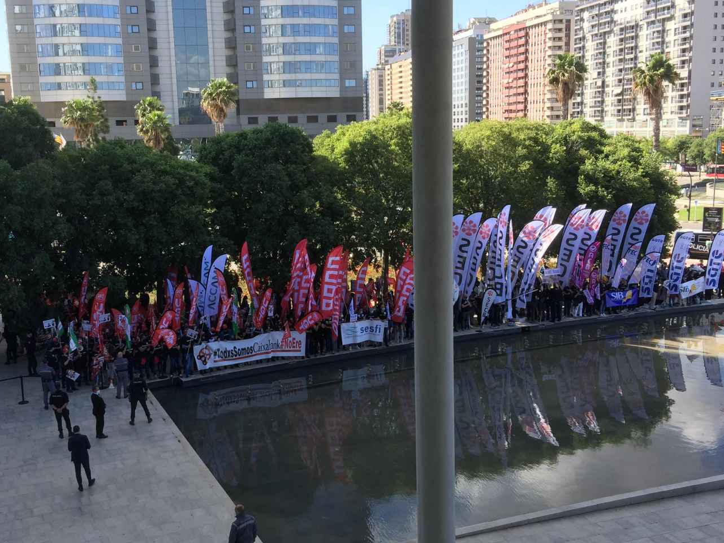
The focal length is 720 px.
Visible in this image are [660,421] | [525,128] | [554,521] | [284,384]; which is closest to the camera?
[554,521]

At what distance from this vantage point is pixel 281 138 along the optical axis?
2785 cm

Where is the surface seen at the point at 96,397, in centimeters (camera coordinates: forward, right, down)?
(1684, -629, 300)

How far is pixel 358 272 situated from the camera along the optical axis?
2637 centimetres

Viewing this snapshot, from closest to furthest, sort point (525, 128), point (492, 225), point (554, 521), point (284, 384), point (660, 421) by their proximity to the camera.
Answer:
point (554, 521) → point (660, 421) → point (284, 384) → point (492, 225) → point (525, 128)

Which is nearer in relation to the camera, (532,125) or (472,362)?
(472,362)

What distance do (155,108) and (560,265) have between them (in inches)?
1415

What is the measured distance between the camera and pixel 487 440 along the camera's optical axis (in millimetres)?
17728

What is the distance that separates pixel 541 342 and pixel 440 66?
2049cm

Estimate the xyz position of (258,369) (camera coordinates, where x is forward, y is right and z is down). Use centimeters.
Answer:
(2343, -336, 319)

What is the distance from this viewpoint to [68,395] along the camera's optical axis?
20.8 m

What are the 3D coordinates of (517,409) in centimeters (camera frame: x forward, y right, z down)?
(1988, 418, 372)

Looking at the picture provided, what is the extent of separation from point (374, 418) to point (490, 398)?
3585 millimetres

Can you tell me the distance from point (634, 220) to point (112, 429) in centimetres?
2290

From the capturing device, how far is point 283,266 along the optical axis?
89.3 feet

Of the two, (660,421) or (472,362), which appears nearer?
(660,421)

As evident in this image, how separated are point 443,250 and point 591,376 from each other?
16084 millimetres

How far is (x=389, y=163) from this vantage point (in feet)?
98.4

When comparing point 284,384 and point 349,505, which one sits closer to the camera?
point 349,505

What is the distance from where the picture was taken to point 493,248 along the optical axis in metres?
27.8

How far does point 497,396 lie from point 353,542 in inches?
358

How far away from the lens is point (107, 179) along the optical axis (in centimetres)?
2440

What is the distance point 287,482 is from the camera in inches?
614
